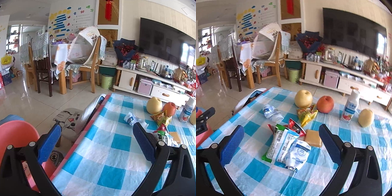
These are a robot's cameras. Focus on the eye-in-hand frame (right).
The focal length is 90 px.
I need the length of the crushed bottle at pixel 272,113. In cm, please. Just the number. 9.1
